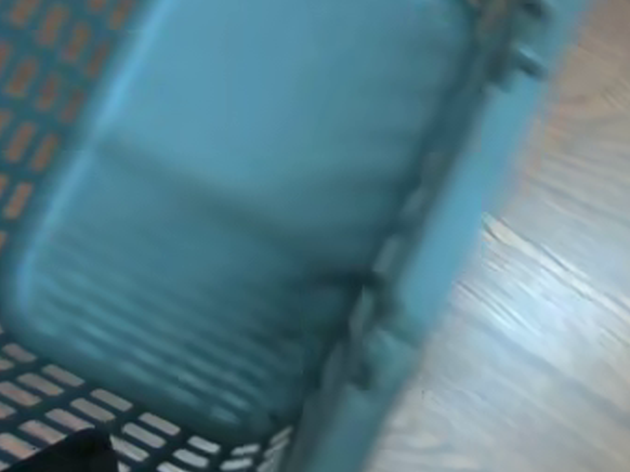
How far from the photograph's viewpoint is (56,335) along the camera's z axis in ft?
1.51

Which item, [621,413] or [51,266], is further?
[51,266]

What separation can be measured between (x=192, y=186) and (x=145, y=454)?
0.18 metres

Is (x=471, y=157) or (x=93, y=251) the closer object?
(x=471, y=157)

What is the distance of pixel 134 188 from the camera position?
0.46 meters

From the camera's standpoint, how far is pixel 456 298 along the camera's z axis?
1.454 feet

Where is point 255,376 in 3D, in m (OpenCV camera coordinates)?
(-0.040, 0.098, 0.434)

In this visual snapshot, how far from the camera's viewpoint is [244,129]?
17.91 inches

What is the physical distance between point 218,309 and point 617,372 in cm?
29.8

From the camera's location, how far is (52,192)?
465 mm

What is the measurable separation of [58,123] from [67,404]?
0.613ft

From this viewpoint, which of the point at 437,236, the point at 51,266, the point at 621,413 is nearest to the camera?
the point at 437,236

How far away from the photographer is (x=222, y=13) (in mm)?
463

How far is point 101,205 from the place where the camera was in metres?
0.46

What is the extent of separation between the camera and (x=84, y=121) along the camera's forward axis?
462 mm

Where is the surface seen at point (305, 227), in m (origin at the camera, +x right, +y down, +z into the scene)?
(-0.005, -0.006, 0.442)

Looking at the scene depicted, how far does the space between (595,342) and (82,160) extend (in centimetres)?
39.8

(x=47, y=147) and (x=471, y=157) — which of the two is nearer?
(x=471, y=157)

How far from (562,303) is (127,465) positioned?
308 mm

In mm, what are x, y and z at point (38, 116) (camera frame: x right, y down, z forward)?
(-175, -77, 429)

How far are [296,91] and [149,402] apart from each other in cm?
24.1

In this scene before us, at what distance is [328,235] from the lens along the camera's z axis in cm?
43.9

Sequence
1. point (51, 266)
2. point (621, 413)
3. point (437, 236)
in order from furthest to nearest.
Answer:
1. point (51, 266)
2. point (621, 413)
3. point (437, 236)
